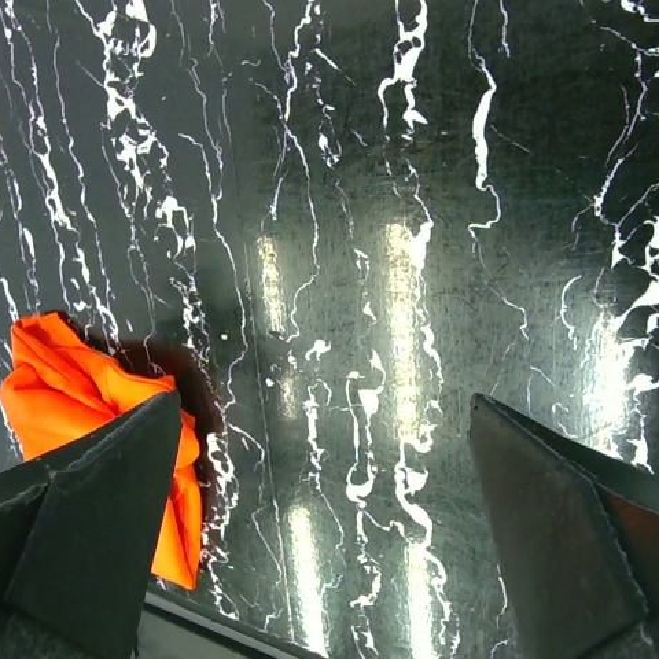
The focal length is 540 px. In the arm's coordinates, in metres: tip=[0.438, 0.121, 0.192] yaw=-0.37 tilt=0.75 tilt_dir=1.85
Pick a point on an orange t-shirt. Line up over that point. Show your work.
Orange t-shirt: pixel (61, 398)
Spot straight below the gripper: (481, 286)
Gap right in the picture ≈ -0.344 m
Gap up in the picture ≈ -0.124 m
Picture right, in the arm's axes = (cos(yaw), sin(yaw)) = (cos(-0.37), sin(-0.37)) = (0.932, -0.362)
Picture up, in the arm's axes = (-sin(yaw), cos(yaw)) = (0.362, 0.932)
Move = gap right × picture right + gap up × picture up = -0.344 × (0.932, -0.362) + (-0.124) × (0.362, 0.932) = (-0.365, 0.009) m
New position = tip + move = (0.438, 0.121) + (-0.365, 0.009) = (0.073, 0.130) m
Length of the move = √((-0.365)² + 0.009²) = 0.365 m
Already lined up (within 0.02 m)? 0.365 ≥ 0.02, so no
